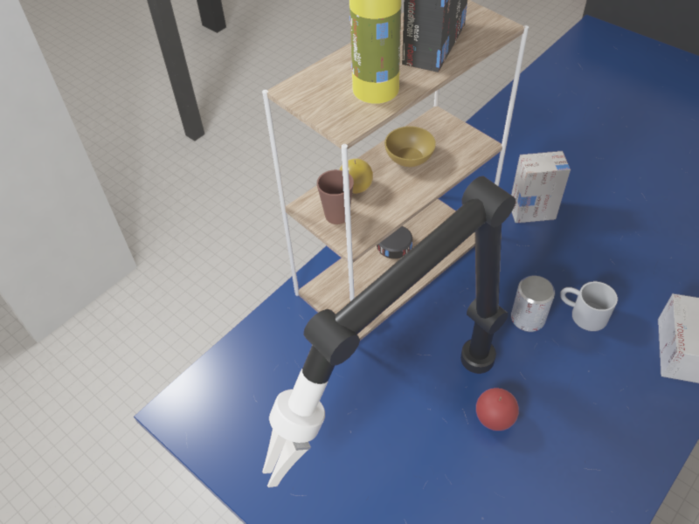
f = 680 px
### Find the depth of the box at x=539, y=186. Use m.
1.58 m

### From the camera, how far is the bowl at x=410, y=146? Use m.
1.43 m

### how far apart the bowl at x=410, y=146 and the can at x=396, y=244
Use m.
0.26 m

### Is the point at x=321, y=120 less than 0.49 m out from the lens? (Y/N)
N

